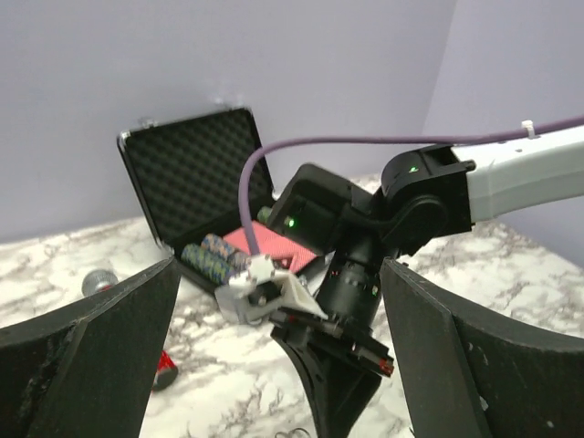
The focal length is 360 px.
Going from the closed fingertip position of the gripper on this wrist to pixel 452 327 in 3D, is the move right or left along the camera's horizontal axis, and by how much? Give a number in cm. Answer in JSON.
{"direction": "right", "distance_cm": 4.4}

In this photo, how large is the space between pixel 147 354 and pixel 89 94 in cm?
65.4

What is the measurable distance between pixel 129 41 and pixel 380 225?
57.2cm

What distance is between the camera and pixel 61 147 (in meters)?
0.643

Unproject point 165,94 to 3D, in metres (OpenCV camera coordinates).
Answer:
(-0.248, -0.248, 0.684)

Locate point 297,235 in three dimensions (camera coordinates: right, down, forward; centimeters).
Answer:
(0.2, 1.1, 32.0)

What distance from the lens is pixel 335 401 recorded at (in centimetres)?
30.1

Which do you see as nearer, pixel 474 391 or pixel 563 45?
pixel 474 391

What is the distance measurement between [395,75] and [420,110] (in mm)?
158

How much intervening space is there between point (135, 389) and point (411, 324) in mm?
89

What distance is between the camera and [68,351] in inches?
3.05

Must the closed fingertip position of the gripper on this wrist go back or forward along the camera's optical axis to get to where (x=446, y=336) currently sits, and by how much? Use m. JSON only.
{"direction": "back", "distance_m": 0.062}

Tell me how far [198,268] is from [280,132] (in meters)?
0.404

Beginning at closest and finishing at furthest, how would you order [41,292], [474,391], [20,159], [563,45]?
[474,391]
[41,292]
[20,159]
[563,45]

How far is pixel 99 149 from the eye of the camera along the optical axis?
675 millimetres

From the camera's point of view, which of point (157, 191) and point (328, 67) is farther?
point (328, 67)

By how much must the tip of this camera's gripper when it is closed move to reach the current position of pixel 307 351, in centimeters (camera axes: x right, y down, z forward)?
(1.7, 8.0, 12.4)

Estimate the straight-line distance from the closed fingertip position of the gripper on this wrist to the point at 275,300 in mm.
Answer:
120

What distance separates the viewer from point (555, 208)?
0.791 meters

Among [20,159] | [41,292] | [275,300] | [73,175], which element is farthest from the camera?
[73,175]

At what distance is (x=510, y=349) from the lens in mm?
62

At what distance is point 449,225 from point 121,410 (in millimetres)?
264

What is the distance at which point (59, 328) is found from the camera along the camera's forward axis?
3.01 inches

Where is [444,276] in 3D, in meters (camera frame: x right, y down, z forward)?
(0.287, 0.102, 0.680)

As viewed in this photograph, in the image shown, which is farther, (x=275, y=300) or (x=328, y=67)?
(x=328, y=67)

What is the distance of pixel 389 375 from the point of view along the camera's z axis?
1.013 ft

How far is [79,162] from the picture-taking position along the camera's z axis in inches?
26.43
